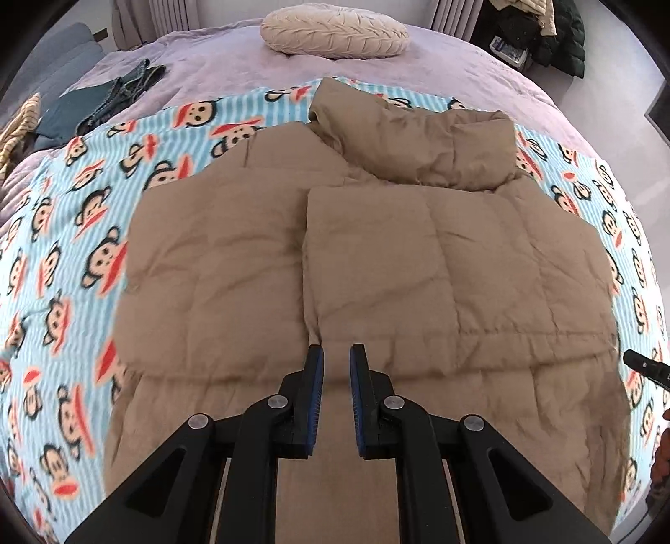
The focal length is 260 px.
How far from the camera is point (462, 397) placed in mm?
145

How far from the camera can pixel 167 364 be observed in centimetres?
14.3

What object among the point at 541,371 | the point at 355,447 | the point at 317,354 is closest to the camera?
the point at 317,354

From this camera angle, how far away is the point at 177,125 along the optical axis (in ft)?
0.864

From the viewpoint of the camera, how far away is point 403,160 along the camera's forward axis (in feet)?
0.652

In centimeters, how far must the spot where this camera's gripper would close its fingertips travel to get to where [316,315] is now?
3.2

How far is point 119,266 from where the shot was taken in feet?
0.640

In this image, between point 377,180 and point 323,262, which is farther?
point 377,180

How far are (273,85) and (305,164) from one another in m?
0.262

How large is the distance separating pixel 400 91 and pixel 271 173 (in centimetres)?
30.0

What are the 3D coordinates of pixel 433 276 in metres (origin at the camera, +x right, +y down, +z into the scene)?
(0.064, -0.006, 0.163)

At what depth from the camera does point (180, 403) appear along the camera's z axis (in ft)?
0.446

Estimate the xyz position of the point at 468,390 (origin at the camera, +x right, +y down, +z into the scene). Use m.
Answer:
(0.088, 0.070, 0.147)

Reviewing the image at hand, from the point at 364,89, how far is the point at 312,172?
0.792ft

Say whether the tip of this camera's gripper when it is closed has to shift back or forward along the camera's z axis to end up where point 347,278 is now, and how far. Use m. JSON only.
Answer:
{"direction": "forward", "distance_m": 0.033}

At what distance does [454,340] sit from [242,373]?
13.5cm

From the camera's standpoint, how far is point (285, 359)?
5.88 inches

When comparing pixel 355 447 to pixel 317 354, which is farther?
pixel 355 447

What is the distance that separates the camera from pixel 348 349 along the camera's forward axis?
0.149 metres

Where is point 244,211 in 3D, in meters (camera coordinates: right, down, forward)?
(-0.067, -0.054, 0.173)

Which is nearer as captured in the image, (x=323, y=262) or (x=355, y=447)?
(x=355, y=447)

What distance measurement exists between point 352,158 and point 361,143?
0.016 meters

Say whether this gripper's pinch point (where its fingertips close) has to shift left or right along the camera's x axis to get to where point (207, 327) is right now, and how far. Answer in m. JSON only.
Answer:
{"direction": "left", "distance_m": 0.082}

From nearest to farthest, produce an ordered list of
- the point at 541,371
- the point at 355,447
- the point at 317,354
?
the point at 317,354 < the point at 355,447 < the point at 541,371

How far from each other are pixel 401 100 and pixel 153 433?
0.480 metres

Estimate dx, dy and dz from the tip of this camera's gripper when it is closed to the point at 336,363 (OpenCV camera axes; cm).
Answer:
(0.0, 1.1, 1.8)

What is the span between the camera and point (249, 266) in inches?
6.35
